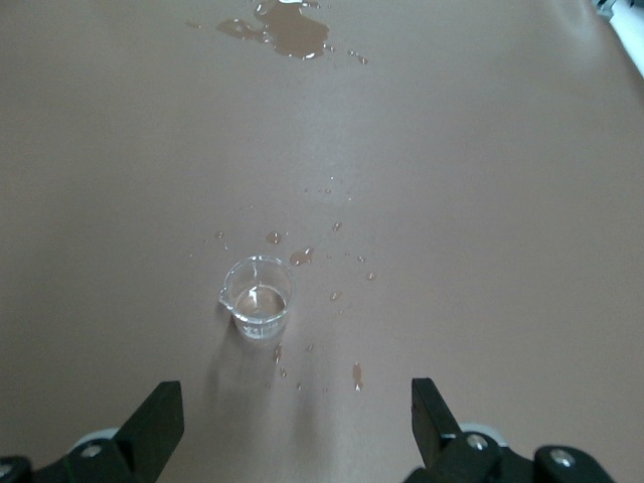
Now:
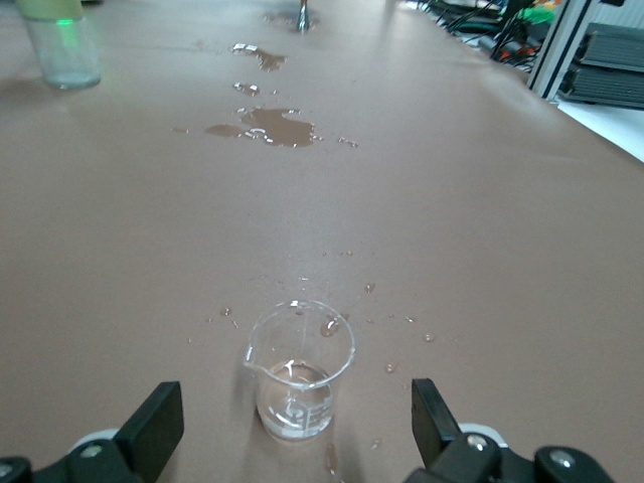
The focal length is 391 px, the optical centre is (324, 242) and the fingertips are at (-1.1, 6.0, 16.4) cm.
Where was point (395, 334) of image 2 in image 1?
[345, 270]
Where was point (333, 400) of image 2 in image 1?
[286, 313]
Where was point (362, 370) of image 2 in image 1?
[312, 295]
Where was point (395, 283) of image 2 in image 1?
[359, 224]
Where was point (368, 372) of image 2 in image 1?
[317, 297]
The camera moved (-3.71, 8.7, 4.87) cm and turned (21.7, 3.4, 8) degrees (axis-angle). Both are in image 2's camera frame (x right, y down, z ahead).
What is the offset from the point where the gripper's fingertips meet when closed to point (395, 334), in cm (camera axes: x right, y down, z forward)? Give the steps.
Match in image 1: (345, 270)
Lens distortion: small
Without the rotation = (345, 270) rotated by (-21.7, -3.4, -8) degrees = (338, 428)
Shift in y = 428 − 334 = 94 px
Pixels from centre = 428 − 242 = 186 px
Depth = (focal length × move down − pixels from centre × move ahead) ÷ shift = (391 × 8.7 − 186 × 4.87) ÷ 94 = (3401.7 − 905.82) ÷ 94 = 2495.88 ÷ 94 = 26.6 cm
Right of the camera = (x − centre x) × depth ÷ focal length = (395 − 324) × 26.6 ÷ 391 = 4.8 cm
Down from the camera = (y − centre y) × depth ÷ focal length = (334 − 242) × 26.6 ÷ 391 = 6.3 cm
Offset = (right, down, depth) − fingertips = (4.8, 6.3, 26.6) − (-1.1, 6.0, 16.4) = (5.9, 0.3, 10.2) cm
Between the fingers? no
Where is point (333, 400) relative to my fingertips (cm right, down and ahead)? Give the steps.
Match in image 1: (286, 313)
Lens distortion: small
Without the rotation = (286, 313) rotated by (-21.7, -3.4, -8) degrees = (278, 495)
Shift in y = 495 − 400 = 95 px
Pixels from centre = 495 − 242 = 253 px
Depth = (focal length × move down − pixels from centre × move ahead) ÷ shift = (391 × 8.7 − 253 × 4.87) ÷ 95 = (3401.7 − 1232.11) ÷ 95 = 2169.59 ÷ 95 = 22.8 cm
Right of the camera = (x − centre x) × depth ÷ focal length = (333 − 324) × 22.8 ÷ 391 = 0.5 cm
Down from the camera = (y − centre y) × depth ÷ focal length = (400 − 242) × 22.8 ÷ 391 = 9.2 cm
Offset = (right, down, depth) − fingertips = (0.5, 9.2, 22.8) − (-1.1, 6.0, 16.4) = (1.6, 3.2, 6.4) cm
Between the fingers? no
